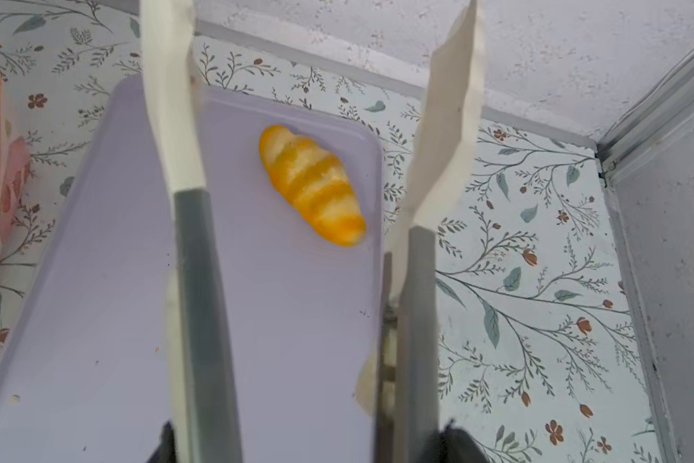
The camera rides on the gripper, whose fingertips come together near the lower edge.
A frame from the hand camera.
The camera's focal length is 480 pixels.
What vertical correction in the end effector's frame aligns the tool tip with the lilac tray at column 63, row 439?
down by 7.6 inches
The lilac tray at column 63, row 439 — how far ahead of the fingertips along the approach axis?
5.8 inches
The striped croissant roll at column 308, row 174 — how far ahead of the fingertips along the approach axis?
12.6 inches
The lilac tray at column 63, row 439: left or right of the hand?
left
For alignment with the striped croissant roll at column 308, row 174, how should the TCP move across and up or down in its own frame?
left by 0.3 inches; down by 3.7 inches
